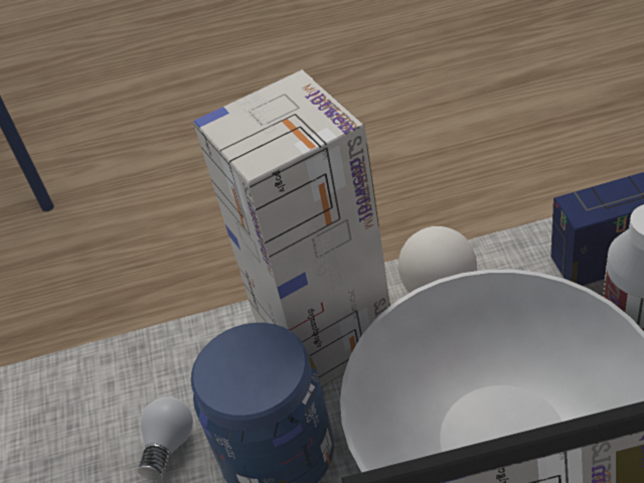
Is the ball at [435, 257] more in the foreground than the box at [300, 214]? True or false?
false
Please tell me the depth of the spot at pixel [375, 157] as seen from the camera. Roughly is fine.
205 centimeters.
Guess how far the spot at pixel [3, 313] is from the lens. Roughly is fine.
Estimated at 188 centimeters.
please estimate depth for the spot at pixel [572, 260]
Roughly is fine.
Somewhere near 65 centimeters.
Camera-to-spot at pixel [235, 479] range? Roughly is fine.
I'd estimate 57 centimeters.
